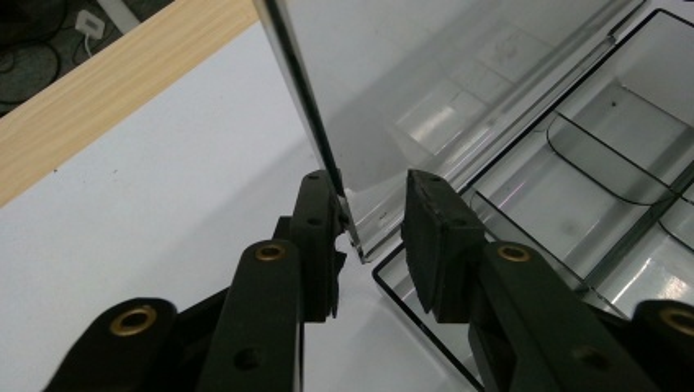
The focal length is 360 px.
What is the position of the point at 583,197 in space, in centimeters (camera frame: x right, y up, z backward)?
(11.9, 0.0, -17.8)

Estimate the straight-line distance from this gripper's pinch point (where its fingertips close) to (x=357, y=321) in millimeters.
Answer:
76

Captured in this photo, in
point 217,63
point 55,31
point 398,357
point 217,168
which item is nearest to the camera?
point 398,357

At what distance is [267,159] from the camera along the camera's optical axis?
0.677ft

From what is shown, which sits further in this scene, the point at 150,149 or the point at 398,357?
the point at 150,149

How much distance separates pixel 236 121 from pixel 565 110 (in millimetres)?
192

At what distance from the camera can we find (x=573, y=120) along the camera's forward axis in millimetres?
194

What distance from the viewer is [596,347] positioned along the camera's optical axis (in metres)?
0.050

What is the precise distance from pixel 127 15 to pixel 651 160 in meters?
1.417

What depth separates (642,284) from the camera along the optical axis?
0.160 metres

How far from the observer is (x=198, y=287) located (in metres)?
0.182

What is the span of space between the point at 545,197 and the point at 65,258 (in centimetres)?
26.0

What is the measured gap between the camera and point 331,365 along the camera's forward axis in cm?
16.2

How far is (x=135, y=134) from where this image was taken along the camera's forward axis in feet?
0.730

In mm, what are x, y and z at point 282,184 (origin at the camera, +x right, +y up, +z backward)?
(-36, 7, -200)

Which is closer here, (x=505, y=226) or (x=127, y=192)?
(x=505, y=226)

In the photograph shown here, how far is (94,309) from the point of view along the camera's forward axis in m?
0.183

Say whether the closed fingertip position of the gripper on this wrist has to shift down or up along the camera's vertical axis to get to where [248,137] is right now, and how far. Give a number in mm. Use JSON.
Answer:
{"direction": "up", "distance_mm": 42}

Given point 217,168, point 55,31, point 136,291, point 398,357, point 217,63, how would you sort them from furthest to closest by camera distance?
point 55,31 → point 217,63 → point 217,168 → point 136,291 → point 398,357

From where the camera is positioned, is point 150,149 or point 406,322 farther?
point 150,149

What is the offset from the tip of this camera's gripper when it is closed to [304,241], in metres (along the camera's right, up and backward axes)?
(-0.019, -0.002, 0.036)

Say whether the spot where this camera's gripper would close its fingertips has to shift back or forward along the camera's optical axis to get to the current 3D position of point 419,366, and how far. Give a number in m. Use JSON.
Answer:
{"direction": "forward", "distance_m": 0.045}

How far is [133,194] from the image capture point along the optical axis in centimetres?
20.6

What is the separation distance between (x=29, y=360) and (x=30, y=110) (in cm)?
19.0

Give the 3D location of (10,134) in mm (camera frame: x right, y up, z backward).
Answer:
(-247, 45, -259)

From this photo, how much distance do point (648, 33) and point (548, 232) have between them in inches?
5.82

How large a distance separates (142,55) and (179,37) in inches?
1.22
